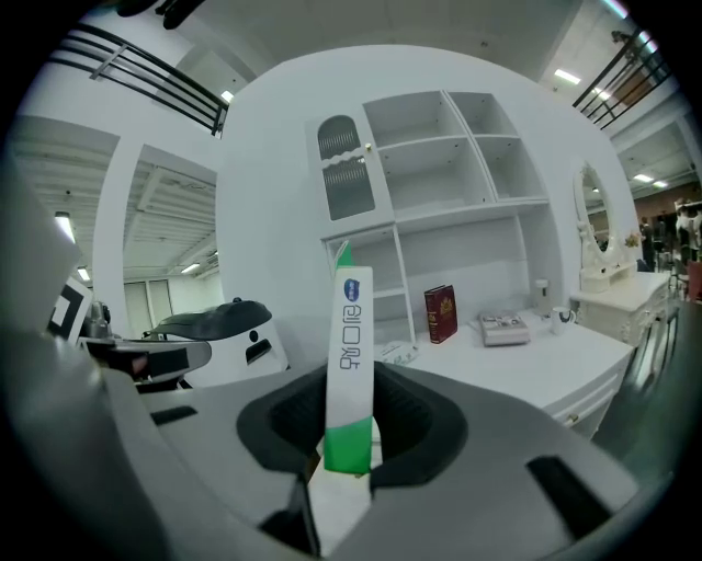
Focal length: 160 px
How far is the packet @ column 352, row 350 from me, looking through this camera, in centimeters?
approx. 9.2 cm
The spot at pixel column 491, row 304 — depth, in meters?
approx. 0.721 m
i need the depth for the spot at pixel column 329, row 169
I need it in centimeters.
approx. 62.7 cm
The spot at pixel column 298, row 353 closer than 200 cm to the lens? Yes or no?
yes
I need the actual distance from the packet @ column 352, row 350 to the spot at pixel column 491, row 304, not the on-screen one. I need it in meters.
approx. 0.964 m
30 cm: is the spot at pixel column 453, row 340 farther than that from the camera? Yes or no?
yes
